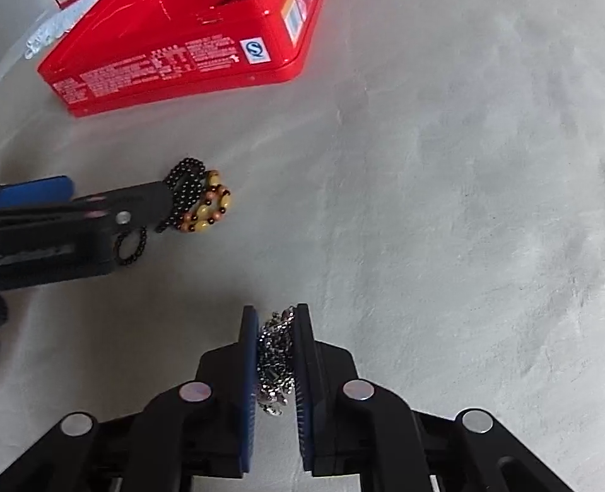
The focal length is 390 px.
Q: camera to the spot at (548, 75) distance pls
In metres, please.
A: Maybe 0.190 m.
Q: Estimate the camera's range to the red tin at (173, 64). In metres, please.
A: 0.249 m or so.
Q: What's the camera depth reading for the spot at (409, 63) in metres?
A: That's 0.225 m.
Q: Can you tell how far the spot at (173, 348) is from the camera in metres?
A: Around 0.177 m.
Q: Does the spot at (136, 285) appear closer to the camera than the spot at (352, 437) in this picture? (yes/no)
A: no
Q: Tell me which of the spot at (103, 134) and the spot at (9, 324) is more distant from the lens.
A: Farther: the spot at (103, 134)
